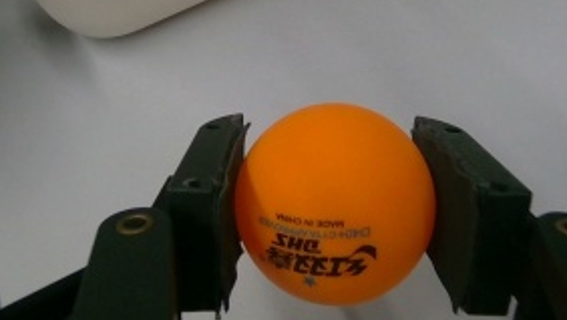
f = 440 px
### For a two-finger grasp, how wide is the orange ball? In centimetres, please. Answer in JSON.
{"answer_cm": 3.5}

